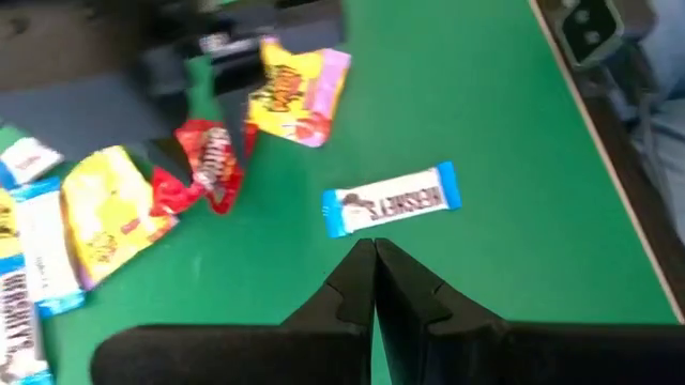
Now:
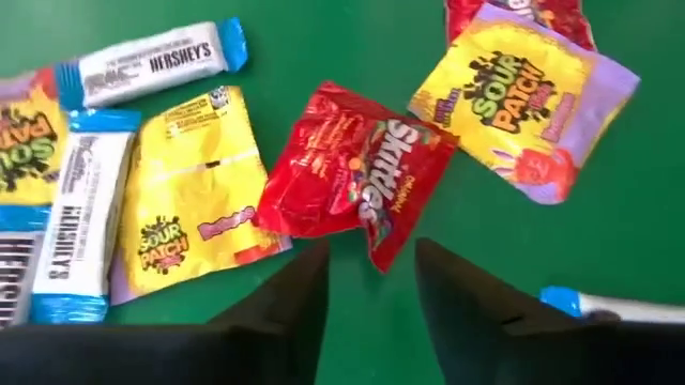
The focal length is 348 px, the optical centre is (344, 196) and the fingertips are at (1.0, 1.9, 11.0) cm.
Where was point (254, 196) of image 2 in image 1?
[148, 201]
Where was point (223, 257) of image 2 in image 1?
[141, 241]
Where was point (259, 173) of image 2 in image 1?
[145, 187]
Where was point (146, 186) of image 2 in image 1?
[79, 218]
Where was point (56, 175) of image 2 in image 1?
[18, 233]
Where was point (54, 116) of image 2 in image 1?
[1, 197]
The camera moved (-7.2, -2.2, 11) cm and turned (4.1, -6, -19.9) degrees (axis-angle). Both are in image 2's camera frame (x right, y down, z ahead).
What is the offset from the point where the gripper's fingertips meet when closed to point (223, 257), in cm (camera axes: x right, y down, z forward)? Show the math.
Match in image 1: (141, 241)
Lens distortion: small
Without the rotation = (141, 241) rotated by (-4.1, 6, 19.9) degrees = (179, 200)
Shift in y = 200 - 257 = -57 px
Pixels from centre = 200 - 196 = 4 px
Depth = (focal length * move down - pixels from centre * move ahead) / shift = (348 * (-2.2) - 4 * 11) / (-57) = (-765.6 - 44) / (-57) = -809.6 / (-57) = 14.2 cm
Right of the camera = (x - centre x) * depth / focal length = (223 - 344) * 14.2 / 348 = -4.9 cm
Down from the camera = (y - centre y) * depth / focal length = (257 - 196) * 14.2 / 348 = 2.5 cm
Offset = (right, down, depth) - fingertips = (-4.9, 2.5, 14.2) - (1.0, 1.9, 11.0) = (-5.9, 0.6, 3.2) cm
Between the fingers? no
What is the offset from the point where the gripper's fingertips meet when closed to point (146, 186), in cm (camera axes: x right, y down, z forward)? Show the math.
Match in image 1: (79, 218)
Lens distortion: small
Without the rotation = (79, 218) rotated by (-4.1, 6, 19.9) degrees = (136, 161)
Shift in y = 161 - 186 = -25 px
Pixels from centre = 161 - 196 = -35 px
Depth = (focal length * move down - pixels from centre * move ahead) / shift = (348 * (-2.2) - (-35) * 11) / (-25) = (-765.6 - (-385)) / (-25) = -380.6 / (-25) = 15.2 cm
Right of the camera ~ -8.8 cm
Down from the camera ~ -0.4 cm
Offset = (right, down, depth) - fingertips = (-8.8, -0.4, 15.2) - (1.0, 1.9, 11.0) = (-9.8, -2.3, 4.2) cm
Between the fingers? no
